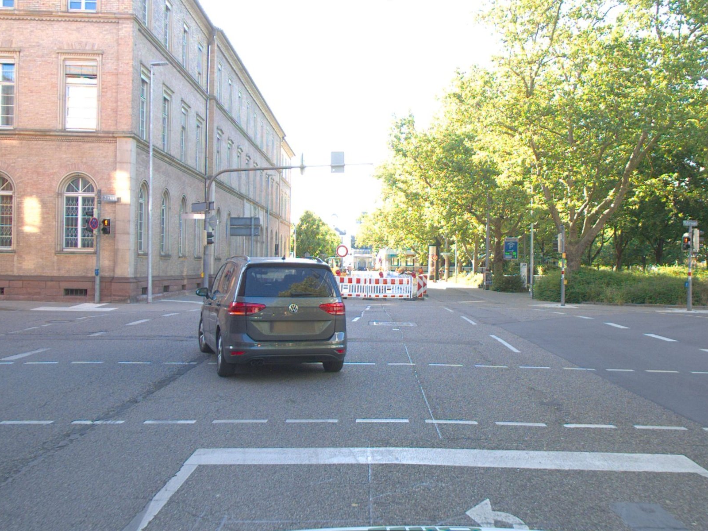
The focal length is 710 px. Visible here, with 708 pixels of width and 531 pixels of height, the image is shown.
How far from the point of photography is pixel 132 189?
26.9 metres

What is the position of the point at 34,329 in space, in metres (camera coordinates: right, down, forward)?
(-7.28, 1.39, 16.65)

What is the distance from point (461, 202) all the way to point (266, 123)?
19.5 m

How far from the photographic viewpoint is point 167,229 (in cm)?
3238

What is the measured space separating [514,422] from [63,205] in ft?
78.2

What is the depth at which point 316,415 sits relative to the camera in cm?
734

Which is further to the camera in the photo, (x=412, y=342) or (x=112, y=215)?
(x=112, y=215)

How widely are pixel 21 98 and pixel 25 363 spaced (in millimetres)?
18622

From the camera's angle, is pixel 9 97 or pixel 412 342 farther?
pixel 9 97

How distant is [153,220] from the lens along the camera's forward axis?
27.3m

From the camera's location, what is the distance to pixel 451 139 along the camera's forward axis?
48.6 metres

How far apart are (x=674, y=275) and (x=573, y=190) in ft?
20.4

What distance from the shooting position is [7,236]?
27.6m

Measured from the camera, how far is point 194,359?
11810 millimetres

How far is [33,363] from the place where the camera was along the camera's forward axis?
11377mm

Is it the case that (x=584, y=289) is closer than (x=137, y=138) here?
No

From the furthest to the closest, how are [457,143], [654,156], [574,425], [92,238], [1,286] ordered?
1. [457,143]
2. [654,156]
3. [92,238]
4. [1,286]
5. [574,425]

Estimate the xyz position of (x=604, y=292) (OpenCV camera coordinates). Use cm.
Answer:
(1140, 119, 3209)

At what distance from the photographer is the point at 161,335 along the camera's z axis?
15.4 meters

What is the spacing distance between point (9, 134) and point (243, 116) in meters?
23.1

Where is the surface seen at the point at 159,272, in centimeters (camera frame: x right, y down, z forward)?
(-823, 29, 3071)

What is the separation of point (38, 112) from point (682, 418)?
2564cm

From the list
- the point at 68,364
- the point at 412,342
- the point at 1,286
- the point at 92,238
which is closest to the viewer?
the point at 68,364
